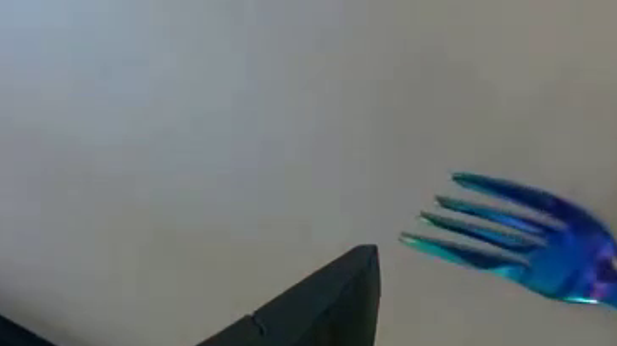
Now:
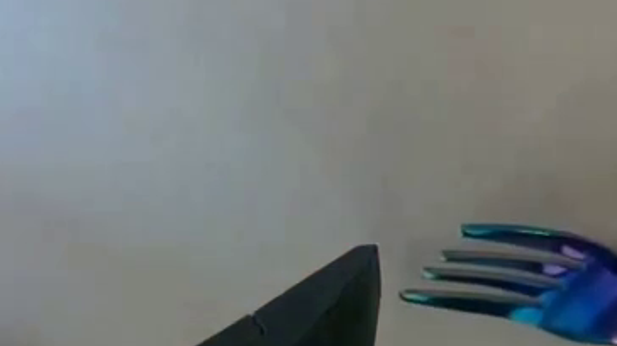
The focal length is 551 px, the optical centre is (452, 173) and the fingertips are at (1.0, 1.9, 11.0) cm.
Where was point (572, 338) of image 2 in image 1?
[554, 290]
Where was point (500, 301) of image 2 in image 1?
[488, 254]
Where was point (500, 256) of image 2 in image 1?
[488, 208]
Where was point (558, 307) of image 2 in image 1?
[542, 266]
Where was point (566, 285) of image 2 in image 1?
[550, 245]
